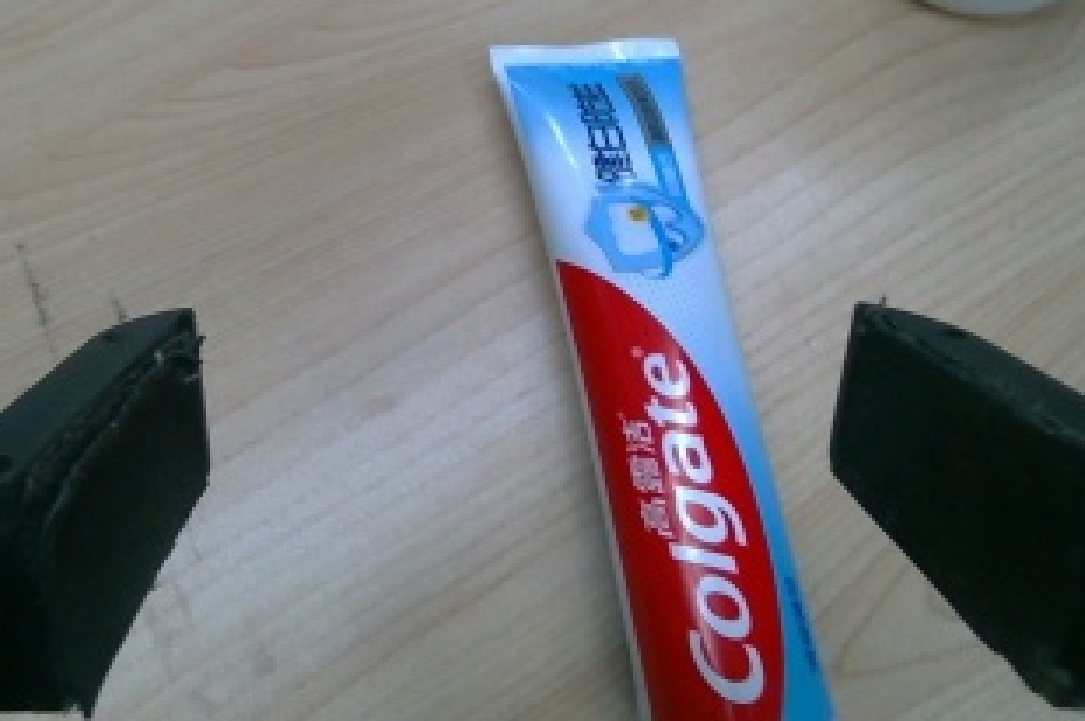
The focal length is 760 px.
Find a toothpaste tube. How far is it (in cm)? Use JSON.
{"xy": [596, 106], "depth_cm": 21.6}
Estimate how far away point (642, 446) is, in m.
0.166
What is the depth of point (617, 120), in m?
0.212
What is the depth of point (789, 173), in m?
0.223
